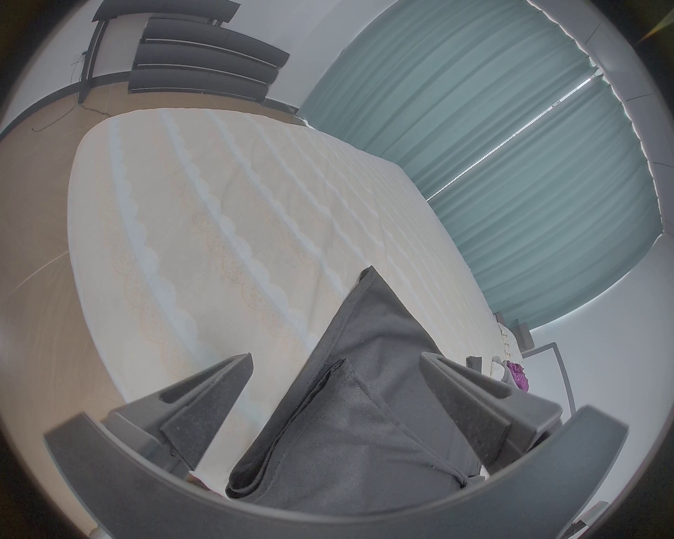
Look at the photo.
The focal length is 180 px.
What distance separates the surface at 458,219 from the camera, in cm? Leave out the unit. 126.7
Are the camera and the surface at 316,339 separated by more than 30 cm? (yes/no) no
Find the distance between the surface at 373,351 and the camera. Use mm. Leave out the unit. 198
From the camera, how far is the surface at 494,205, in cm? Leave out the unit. 107.8
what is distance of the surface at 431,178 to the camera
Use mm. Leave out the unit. 1310
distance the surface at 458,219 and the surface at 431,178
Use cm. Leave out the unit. 41.1
